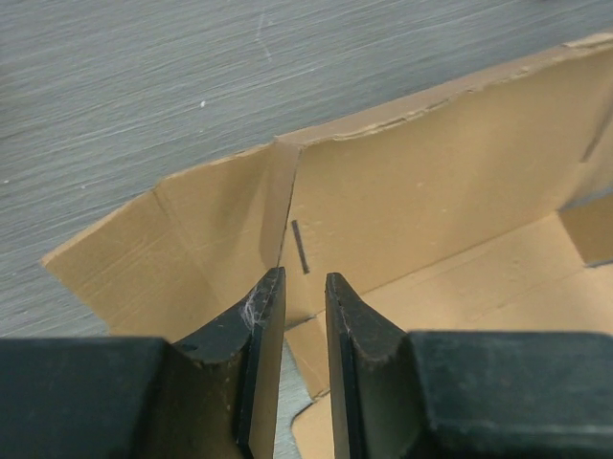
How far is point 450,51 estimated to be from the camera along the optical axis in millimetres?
386

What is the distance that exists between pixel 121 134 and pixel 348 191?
23.7cm

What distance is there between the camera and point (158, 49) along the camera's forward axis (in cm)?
36.1

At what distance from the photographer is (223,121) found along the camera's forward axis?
351 millimetres

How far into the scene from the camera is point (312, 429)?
0.998 ft

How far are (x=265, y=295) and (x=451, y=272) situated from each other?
0.27 metres

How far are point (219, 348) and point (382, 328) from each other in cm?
3.8

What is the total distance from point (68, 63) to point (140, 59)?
0.07 m

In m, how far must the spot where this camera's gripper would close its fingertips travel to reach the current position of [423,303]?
0.21

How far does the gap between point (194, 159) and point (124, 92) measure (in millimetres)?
95

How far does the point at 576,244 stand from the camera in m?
0.35

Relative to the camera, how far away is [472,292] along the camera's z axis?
1.101ft

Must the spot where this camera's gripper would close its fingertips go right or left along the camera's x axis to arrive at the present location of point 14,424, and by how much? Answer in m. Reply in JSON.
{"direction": "left", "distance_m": 0.021}

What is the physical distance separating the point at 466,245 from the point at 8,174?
0.41m

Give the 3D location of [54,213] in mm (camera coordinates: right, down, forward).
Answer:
(-220, -15, 323)

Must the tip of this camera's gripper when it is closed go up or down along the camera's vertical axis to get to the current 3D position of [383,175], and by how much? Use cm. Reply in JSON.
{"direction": "up", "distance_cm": 5.0}

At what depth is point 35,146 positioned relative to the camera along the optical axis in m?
0.33

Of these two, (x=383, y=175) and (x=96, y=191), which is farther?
(x=96, y=191)

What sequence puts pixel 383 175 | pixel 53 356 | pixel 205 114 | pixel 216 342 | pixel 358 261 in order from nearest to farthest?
pixel 53 356 → pixel 216 342 → pixel 383 175 → pixel 358 261 → pixel 205 114

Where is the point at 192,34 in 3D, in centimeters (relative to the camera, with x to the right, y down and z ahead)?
(-11.3, -19.4, 36.7)

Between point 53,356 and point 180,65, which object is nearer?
point 53,356

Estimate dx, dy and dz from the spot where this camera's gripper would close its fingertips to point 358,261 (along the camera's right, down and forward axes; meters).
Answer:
(0.042, 0.007, 0.141)

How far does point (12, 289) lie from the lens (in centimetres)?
30.8

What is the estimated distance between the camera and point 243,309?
0.10m

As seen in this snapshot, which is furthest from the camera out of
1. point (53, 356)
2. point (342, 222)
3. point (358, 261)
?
point (358, 261)

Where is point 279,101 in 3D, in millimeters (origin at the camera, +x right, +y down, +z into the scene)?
(-27, -124, 360)

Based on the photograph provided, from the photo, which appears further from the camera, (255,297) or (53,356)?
(255,297)
